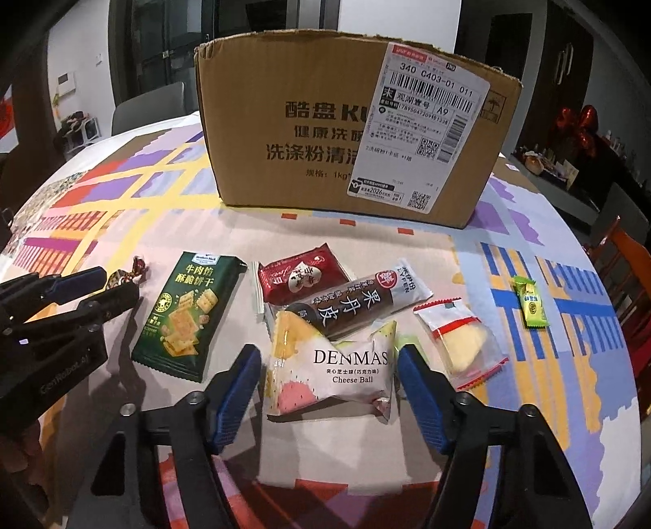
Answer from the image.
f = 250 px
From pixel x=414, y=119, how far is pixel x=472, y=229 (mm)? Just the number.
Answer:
131
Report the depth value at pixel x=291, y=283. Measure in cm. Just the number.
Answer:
14.5
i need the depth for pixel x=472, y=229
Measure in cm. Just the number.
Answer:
21.9
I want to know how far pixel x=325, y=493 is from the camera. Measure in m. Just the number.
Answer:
0.087
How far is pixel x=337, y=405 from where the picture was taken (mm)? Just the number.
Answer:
117
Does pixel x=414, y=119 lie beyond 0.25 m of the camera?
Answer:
No
